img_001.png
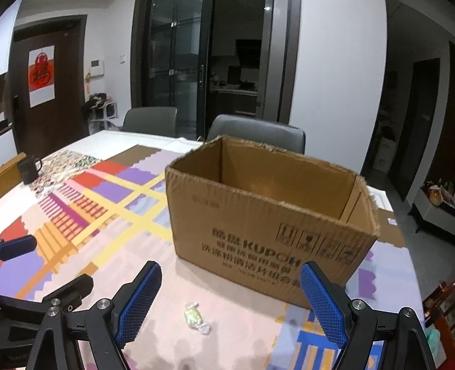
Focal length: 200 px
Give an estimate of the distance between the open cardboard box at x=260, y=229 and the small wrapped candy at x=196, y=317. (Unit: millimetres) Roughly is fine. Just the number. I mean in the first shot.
135
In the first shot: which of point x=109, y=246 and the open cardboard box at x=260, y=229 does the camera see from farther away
point x=109, y=246
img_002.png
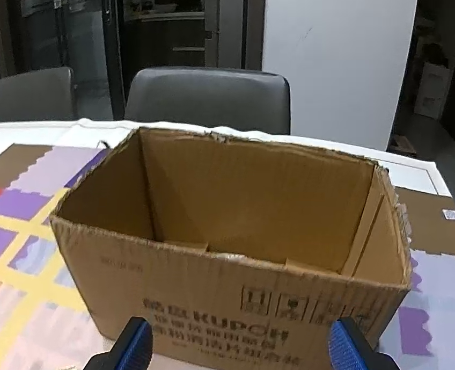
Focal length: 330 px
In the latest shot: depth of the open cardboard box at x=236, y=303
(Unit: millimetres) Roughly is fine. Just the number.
188
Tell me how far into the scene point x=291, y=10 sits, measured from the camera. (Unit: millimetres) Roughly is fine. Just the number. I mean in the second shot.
1165
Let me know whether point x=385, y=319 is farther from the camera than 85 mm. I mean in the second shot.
Yep.
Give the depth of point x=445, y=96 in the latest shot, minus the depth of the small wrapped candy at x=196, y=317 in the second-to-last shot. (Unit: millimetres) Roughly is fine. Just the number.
2638
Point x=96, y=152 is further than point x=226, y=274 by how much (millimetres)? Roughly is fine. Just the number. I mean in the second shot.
431
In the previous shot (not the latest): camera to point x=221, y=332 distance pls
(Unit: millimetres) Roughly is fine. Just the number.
191
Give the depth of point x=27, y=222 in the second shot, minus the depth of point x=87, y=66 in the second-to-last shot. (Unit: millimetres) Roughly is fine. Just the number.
-1123
